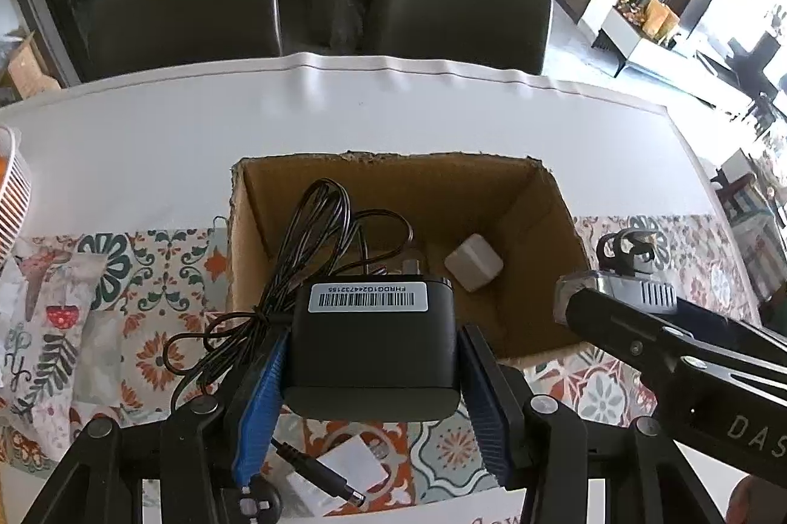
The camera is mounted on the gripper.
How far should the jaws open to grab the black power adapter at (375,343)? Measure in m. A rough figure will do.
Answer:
approximately 0.05 m
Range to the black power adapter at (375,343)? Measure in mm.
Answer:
approximately 104 mm
